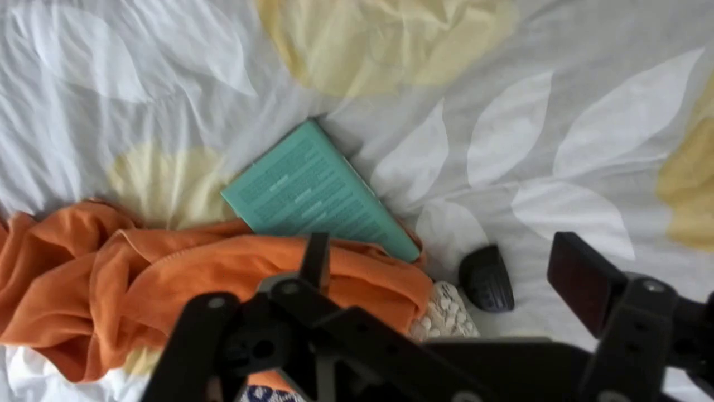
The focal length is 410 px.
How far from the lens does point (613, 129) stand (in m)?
0.509

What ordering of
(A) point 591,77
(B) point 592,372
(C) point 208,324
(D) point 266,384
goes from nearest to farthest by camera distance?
(B) point 592,372, (C) point 208,324, (A) point 591,77, (D) point 266,384

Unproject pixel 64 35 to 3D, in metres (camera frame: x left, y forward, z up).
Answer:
(0.371, 0.515, 0.210)

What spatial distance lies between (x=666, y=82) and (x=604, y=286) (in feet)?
1.588

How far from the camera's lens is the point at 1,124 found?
0.566 meters

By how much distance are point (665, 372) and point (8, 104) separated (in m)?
0.735

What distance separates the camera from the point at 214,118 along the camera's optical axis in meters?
0.541

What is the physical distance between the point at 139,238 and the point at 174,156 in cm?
12.5

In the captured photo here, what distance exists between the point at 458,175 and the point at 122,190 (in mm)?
477

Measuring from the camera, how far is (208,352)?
8.9 centimetres

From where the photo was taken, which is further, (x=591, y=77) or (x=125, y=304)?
(x=125, y=304)

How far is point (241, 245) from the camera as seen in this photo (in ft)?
1.815

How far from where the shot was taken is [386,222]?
55.0 cm

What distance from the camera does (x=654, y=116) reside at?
0.498m

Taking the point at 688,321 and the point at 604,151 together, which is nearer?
the point at 688,321

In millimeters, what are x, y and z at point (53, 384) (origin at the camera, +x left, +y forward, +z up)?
(538, 720, -320)

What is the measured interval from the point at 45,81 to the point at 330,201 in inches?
15.99

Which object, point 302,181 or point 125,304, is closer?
point 302,181

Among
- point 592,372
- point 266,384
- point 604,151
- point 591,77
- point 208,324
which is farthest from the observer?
point 266,384

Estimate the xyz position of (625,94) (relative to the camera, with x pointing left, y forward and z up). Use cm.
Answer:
(-31.7, 49.1, 13.0)

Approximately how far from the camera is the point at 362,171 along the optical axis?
552 millimetres

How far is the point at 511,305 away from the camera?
0.590 m

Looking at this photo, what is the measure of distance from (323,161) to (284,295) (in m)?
0.429
